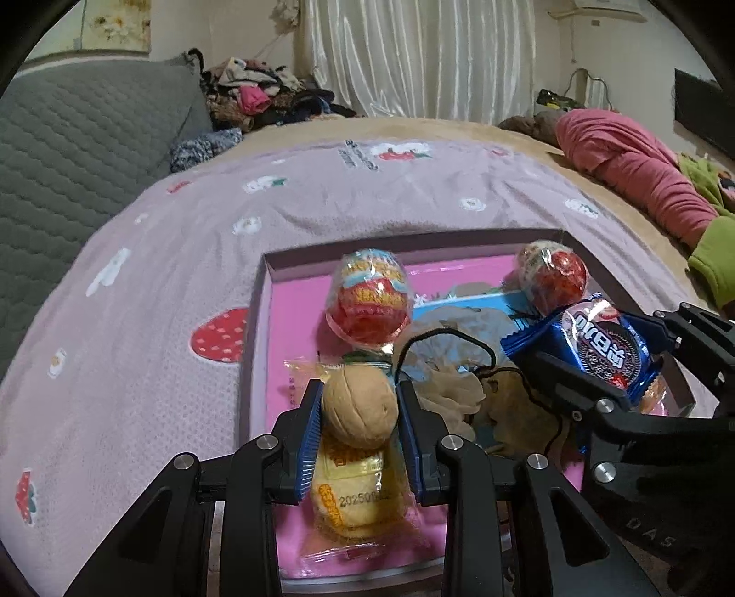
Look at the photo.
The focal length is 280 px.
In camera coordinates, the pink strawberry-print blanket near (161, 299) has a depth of 0.222 m.
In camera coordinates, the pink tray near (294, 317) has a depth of 0.204 m.
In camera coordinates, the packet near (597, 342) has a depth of 0.096 m.
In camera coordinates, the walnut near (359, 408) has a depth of 0.099 m.
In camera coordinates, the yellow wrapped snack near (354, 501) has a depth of 0.097 m.
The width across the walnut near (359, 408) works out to 0.029 m.
